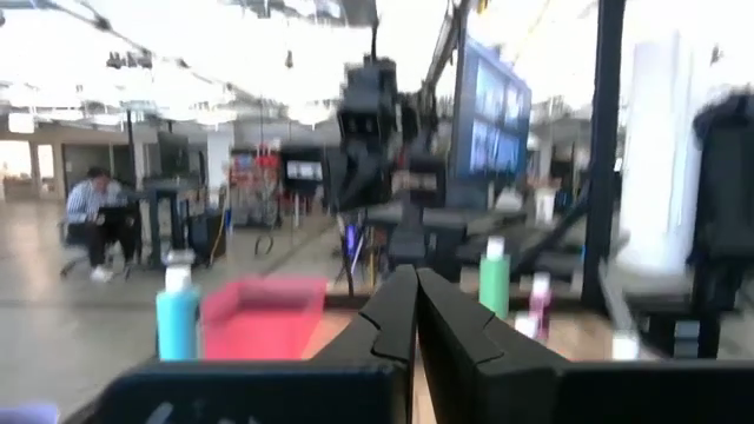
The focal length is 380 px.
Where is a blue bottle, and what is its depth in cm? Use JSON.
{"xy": [177, 300], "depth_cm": 44.3}
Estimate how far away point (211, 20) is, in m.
3.37
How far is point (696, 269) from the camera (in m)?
0.75
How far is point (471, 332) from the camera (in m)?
0.07
